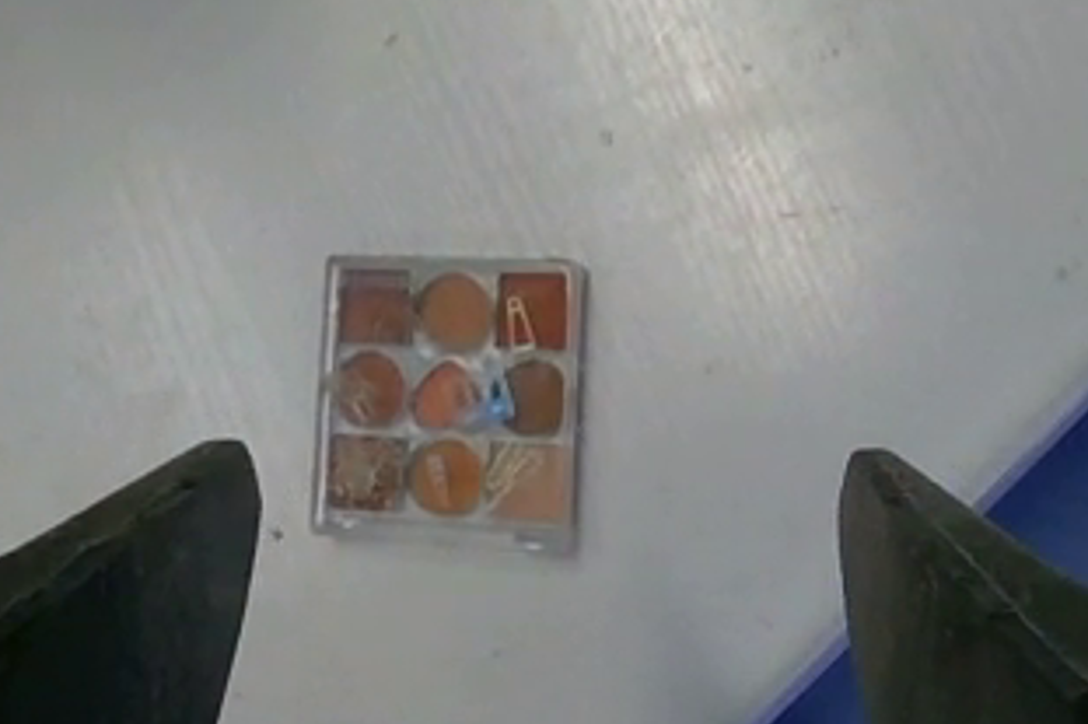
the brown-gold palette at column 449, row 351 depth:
344 mm.
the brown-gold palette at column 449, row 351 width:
67 mm.
